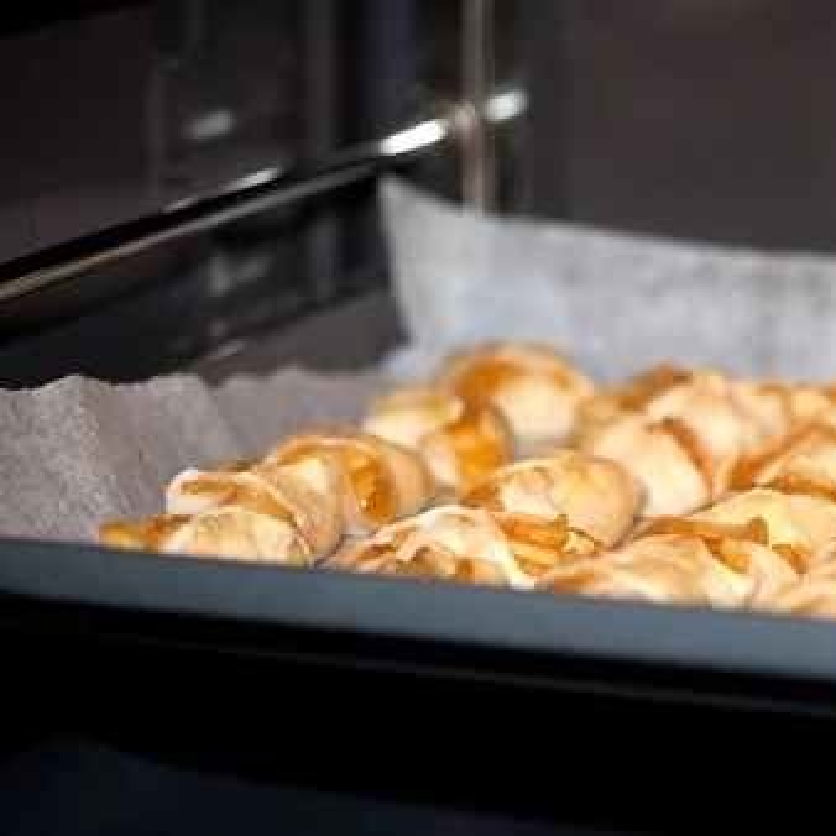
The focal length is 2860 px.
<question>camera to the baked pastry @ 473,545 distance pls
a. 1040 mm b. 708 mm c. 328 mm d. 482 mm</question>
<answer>b.</answer>
